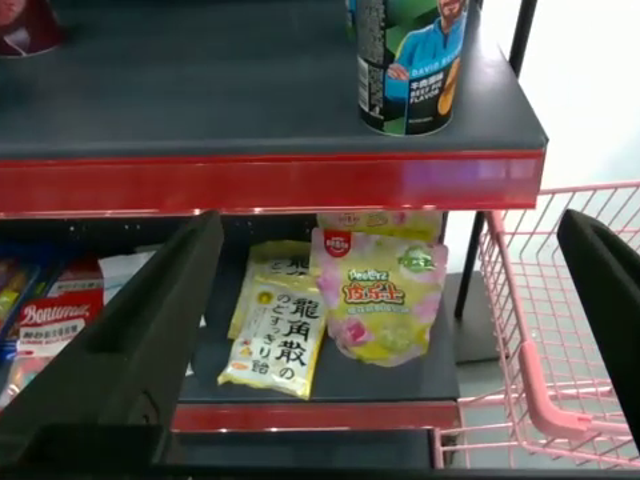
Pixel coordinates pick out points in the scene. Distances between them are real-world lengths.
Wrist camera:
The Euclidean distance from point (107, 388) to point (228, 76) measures 13.7 inches.
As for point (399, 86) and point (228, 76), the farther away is point (228, 76).
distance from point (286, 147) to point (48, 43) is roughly 12.2 inches
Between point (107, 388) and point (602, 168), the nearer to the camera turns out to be point (107, 388).
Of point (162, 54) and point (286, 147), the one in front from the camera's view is point (286, 147).
